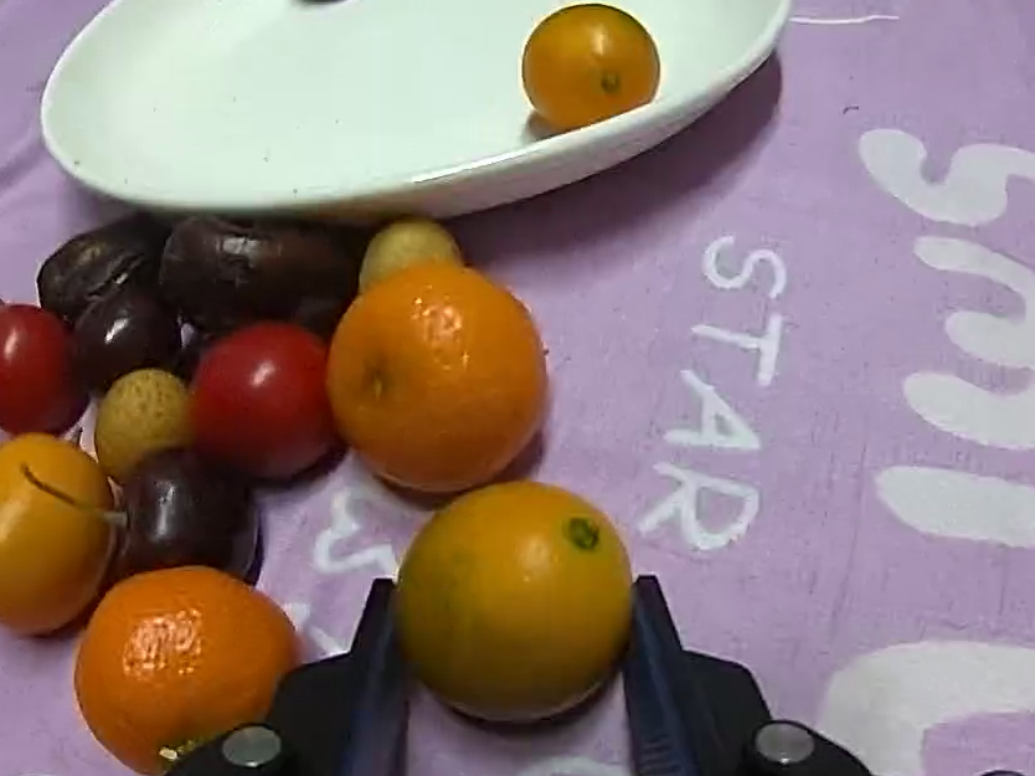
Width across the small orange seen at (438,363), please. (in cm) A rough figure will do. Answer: 4 cm.
